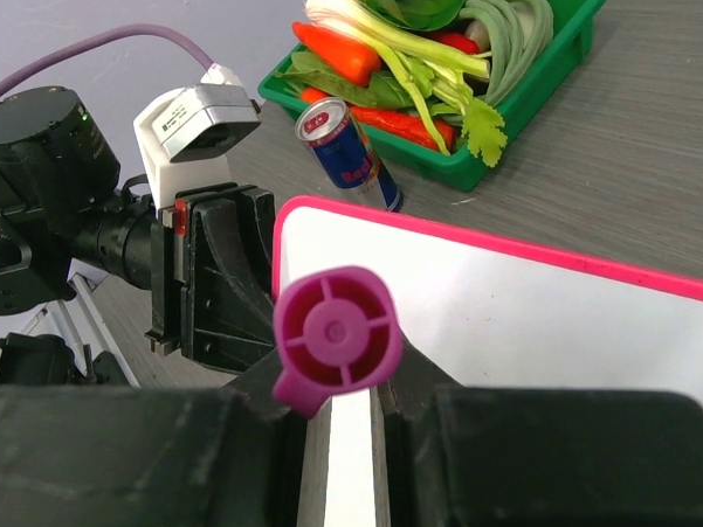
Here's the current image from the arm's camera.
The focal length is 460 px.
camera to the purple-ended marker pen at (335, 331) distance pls 0.059 m
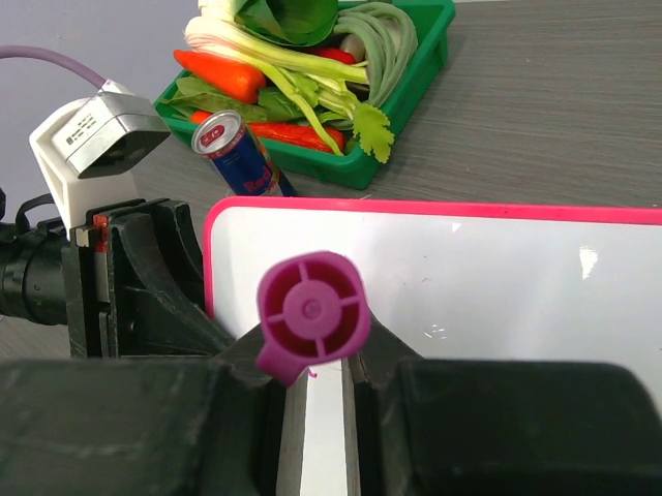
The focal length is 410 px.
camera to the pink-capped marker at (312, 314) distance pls 0.061 m
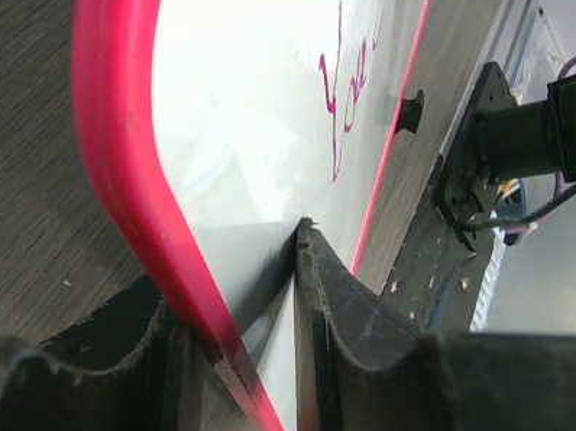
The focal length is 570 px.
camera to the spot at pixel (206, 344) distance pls 0.104 m
